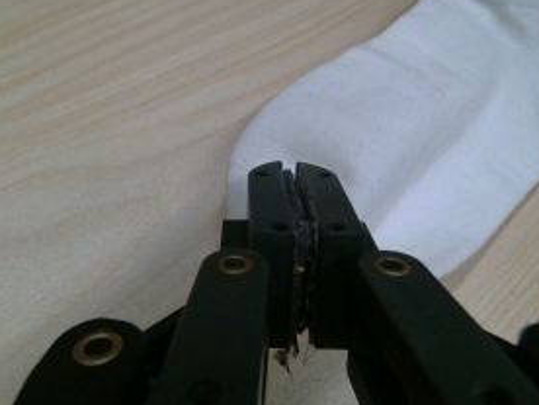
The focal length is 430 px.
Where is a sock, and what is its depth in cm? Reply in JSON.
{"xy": [444, 112], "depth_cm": 15.3}
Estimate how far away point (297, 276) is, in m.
0.078
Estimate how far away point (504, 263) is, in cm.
13.7
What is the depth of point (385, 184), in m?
0.124
